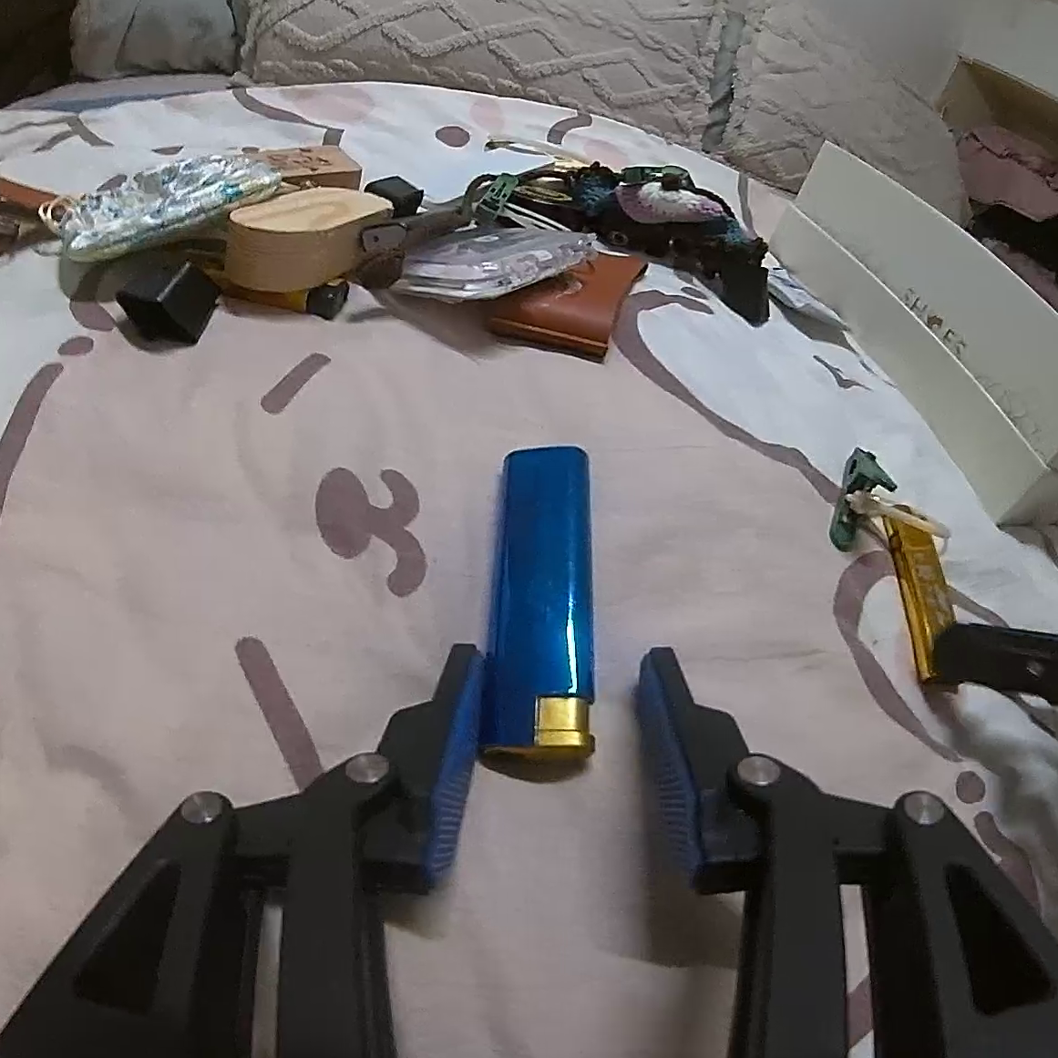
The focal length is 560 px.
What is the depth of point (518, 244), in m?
0.201
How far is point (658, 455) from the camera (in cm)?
17.5
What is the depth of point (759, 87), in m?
0.630
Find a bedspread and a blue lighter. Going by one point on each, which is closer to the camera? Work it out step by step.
Bedspread: at (126, 579), depth: about 9.4 cm
Blue lighter: at (541, 628), depth: about 11.7 cm
Comparison: 9.4 < 11.7
Answer: bedspread
